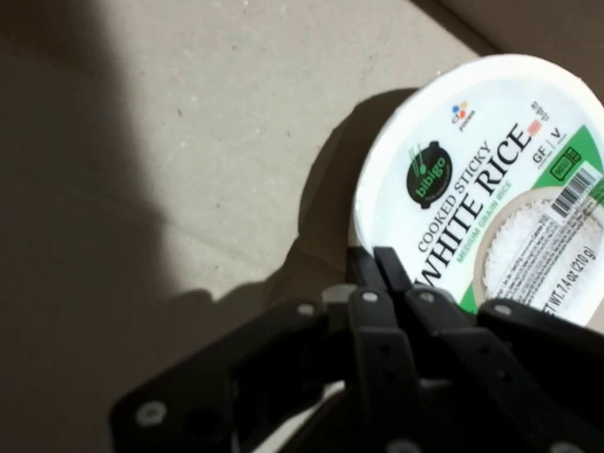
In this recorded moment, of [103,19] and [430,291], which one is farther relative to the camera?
[103,19]

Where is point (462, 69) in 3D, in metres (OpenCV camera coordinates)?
(0.057, -0.055, 0.166)

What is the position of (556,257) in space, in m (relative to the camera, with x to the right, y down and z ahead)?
(0.108, 0.013, 0.200)

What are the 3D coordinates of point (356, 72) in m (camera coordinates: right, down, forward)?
(0.023, -0.065, 0.197)

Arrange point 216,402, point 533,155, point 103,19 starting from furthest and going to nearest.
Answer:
point 533,155 → point 103,19 → point 216,402

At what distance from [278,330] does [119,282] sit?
7.7cm

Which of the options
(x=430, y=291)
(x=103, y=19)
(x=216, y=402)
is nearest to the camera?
(x=216, y=402)

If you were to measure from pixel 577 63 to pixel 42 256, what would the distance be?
0.794 ft

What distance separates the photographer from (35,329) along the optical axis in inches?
5.90

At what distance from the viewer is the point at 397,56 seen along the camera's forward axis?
20.5cm

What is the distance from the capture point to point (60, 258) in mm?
153

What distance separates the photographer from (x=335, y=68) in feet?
0.63

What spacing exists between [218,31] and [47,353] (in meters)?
0.13

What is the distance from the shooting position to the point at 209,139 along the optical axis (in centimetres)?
17.3

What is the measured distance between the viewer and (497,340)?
102 millimetres

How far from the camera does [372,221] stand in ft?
0.54

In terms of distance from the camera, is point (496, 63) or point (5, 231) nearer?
point (5, 231)

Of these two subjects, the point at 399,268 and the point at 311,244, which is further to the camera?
the point at 311,244

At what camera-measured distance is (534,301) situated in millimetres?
200

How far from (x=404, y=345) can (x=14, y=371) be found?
0.417ft

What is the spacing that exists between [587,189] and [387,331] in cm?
14.1

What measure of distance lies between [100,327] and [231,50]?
112 millimetres

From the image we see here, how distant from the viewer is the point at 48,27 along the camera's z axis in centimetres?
15.2
